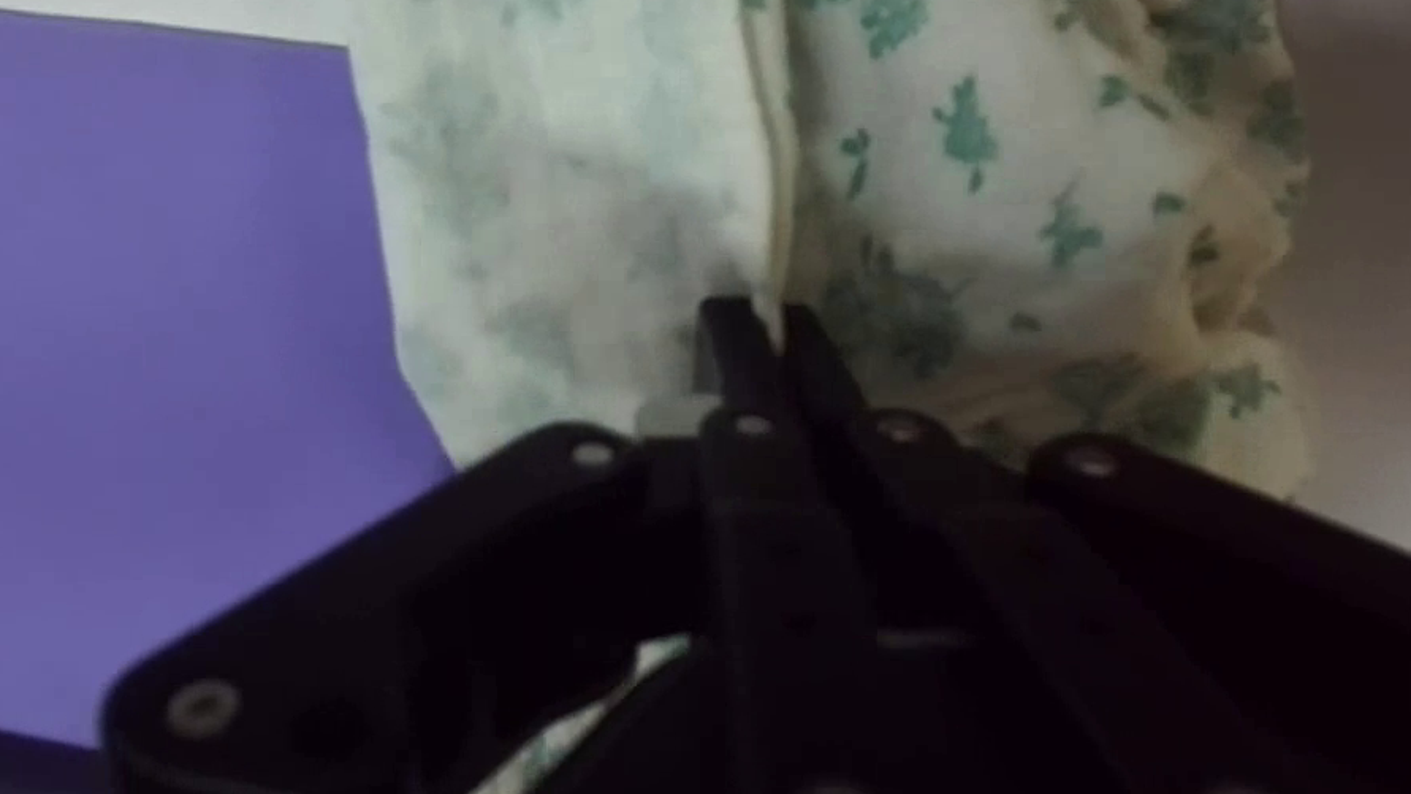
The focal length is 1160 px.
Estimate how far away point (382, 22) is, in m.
0.178
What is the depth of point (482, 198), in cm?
18.0
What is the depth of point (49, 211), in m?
0.201
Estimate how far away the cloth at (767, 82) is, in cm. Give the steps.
Actual size: about 14.1 cm
Edge pixels: (357, 82), (1289, 82)
Apparent size = 1289 - 357 = 932 px
Distance = focal length * actual size / apparent size = 1160 * 14.1 / 932 = 17.5 cm
